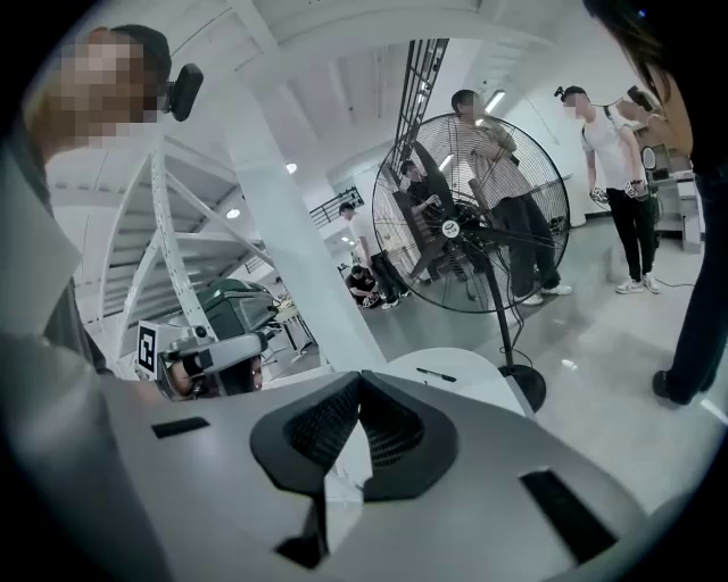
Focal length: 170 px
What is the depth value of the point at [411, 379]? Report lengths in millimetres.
Approx. 511 mm

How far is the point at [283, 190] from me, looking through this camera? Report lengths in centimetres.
Approx. 70.3 cm

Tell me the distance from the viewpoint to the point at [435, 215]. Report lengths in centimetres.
Approx. 60.4 cm

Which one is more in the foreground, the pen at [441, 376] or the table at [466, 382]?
The table

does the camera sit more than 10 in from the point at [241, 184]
Yes

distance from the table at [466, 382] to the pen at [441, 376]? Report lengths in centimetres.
Approx. 8.1 cm

